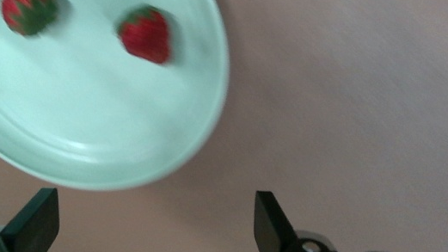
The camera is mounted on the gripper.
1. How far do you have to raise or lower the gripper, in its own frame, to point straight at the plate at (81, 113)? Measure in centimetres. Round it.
up 3
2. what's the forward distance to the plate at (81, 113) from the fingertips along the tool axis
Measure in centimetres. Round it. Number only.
9
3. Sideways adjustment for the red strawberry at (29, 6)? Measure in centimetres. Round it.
left 7
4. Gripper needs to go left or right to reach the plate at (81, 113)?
left
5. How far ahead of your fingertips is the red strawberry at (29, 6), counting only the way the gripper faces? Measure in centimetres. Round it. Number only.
3
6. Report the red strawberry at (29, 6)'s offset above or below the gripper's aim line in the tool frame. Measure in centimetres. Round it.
up 10
